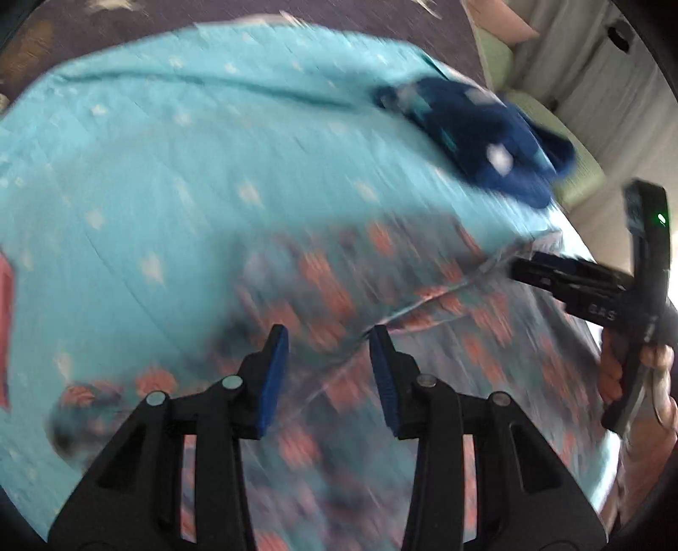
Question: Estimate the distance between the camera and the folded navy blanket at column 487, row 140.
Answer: 20.7 cm

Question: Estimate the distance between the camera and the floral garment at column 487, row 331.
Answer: 16.3 cm

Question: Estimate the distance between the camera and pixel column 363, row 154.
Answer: 22.9 cm

